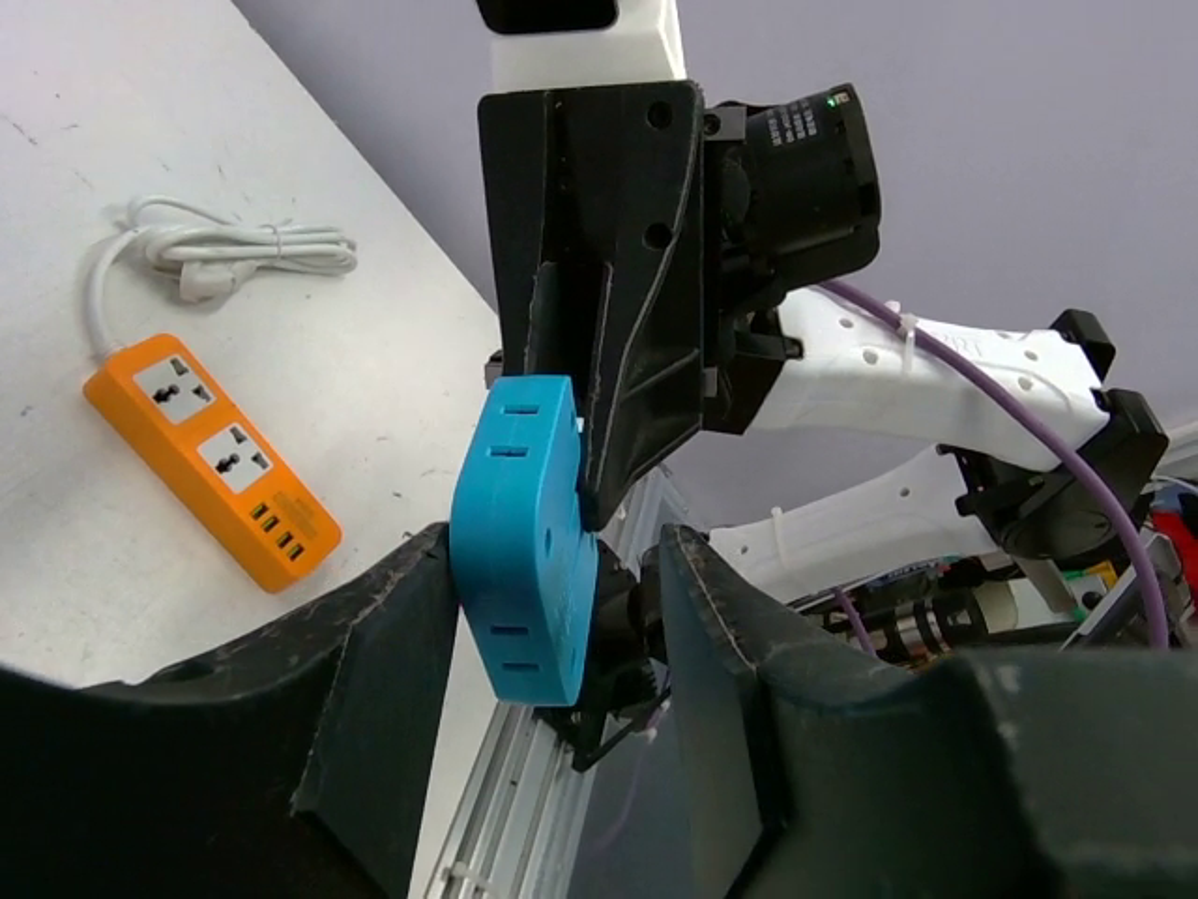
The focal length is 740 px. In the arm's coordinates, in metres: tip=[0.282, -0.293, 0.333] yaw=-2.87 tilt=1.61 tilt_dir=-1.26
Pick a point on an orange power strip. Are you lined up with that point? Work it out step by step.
Orange power strip: at (156, 394)
Spot straight below the gripper: (9, 830)
Offset right in the picture ≈ -0.041 m, after correcting for the viewing angle (in raw pixels, the point is right of the landing spot)
Offset up in the picture ≈ 0.204 m
Picture right, in the arm's axes = (cos(yaw), sin(yaw)) = (cos(-2.87), sin(-2.87)) = (-0.963, -0.268)
Picture up, in the arm's axes = (-sin(yaw), cos(yaw)) = (0.268, -0.963)
Move = offset right × picture right + offset up × picture up = -0.041 × (-0.963, -0.268) + 0.204 × (0.268, -0.963) = (0.094, -0.185) m
New position = tip + move = (0.282, -0.293) + (0.094, -0.185) = (0.376, -0.478) m
Length of the move = √(0.094² + (-0.185)²) = 0.208 m
Lined up (within 0.02 m)? 0.208 ≥ 0.02, so no
